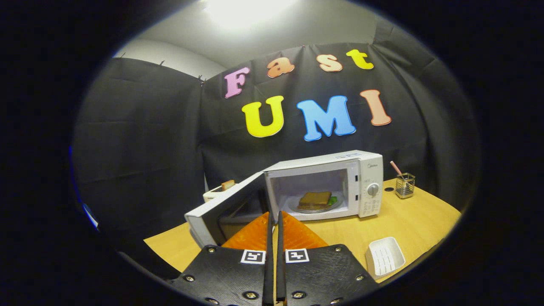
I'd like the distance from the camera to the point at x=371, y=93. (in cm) Depth: 67.3 cm.
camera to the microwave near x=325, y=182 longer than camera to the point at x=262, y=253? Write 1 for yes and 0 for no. 1
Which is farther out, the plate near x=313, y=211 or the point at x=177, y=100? The point at x=177, y=100 is farther.
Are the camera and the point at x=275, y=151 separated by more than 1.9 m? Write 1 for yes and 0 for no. 0
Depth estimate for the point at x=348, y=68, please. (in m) The point at x=348, y=68 sits about 0.708 m away.
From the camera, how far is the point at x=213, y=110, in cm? The depth is 104.9 cm.
